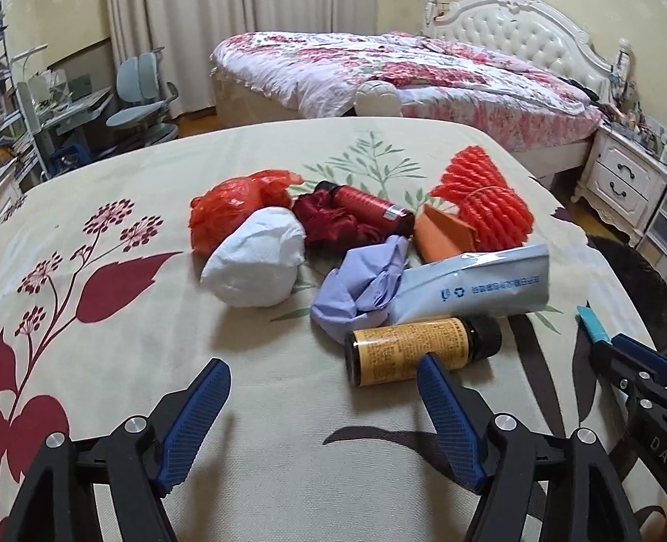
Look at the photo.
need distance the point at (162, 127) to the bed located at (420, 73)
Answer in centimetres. ~217.2 centimeters
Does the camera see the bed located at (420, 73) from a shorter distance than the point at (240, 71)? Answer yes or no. yes
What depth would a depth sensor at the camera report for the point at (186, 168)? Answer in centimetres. It's 28.3 centimeters away.
